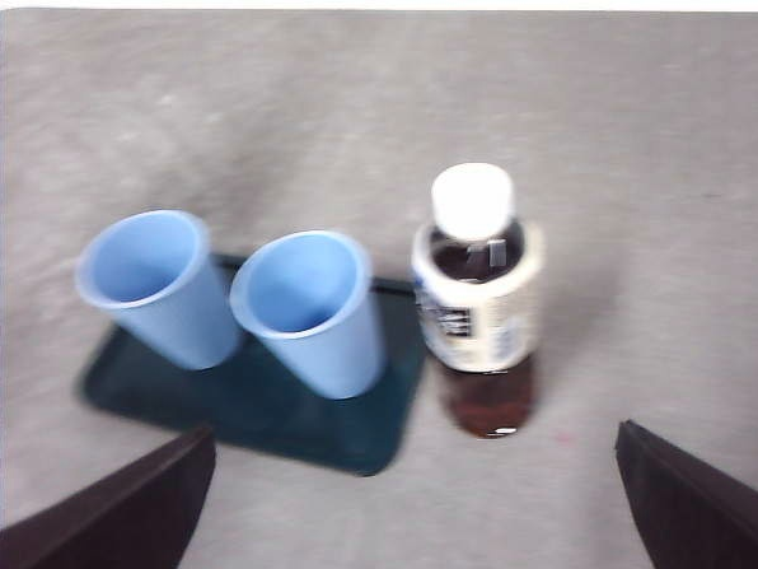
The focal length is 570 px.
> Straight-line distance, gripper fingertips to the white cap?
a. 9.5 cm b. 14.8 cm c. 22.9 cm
b
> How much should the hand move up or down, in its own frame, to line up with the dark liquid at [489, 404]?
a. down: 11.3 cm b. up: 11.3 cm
a
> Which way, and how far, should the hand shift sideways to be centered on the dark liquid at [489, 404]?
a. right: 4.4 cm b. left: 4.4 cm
a
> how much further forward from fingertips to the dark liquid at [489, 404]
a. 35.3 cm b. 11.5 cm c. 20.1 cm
c
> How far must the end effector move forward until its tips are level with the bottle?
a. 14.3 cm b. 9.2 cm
a
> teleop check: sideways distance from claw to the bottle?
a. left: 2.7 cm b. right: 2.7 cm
b
